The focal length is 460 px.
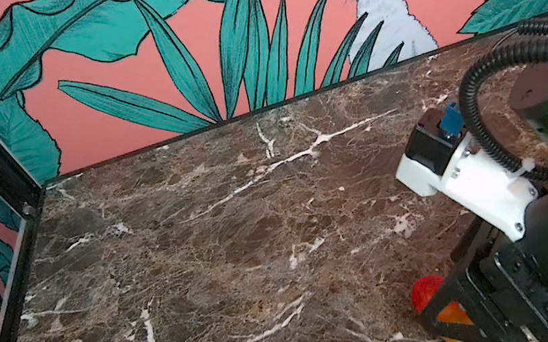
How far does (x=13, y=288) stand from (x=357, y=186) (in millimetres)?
416

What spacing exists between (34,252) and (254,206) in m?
0.255

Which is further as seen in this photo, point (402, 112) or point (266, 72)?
point (266, 72)

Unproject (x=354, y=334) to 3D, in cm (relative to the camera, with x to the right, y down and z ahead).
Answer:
(7.3, 13.5, 39.7)

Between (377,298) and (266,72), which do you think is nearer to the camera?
(377,298)

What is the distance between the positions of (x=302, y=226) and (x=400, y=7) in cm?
32.8

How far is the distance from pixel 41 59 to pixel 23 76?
0.031 metres

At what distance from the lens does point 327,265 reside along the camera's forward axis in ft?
1.479

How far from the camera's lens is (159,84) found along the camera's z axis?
2.079ft

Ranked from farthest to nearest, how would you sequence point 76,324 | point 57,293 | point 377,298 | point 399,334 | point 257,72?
point 257,72
point 57,293
point 76,324
point 377,298
point 399,334

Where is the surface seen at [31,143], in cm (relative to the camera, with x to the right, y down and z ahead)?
(-30.2, -3.3, 65.1)

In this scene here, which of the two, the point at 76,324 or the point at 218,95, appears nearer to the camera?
the point at 76,324

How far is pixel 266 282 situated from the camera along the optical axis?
1.508 ft

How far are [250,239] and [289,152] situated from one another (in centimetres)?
12.4

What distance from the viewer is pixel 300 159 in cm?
55.8

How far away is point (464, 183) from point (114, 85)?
48.9 cm

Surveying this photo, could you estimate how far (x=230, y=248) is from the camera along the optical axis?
1.640 ft

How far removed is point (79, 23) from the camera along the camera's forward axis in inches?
22.49

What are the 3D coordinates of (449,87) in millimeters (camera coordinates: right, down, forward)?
(232, -102, 565)

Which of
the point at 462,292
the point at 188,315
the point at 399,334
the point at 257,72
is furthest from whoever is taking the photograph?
the point at 257,72

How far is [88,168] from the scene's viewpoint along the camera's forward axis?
0.685 m

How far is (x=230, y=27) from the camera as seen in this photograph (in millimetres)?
600

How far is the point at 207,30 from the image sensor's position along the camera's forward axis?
23.59 inches
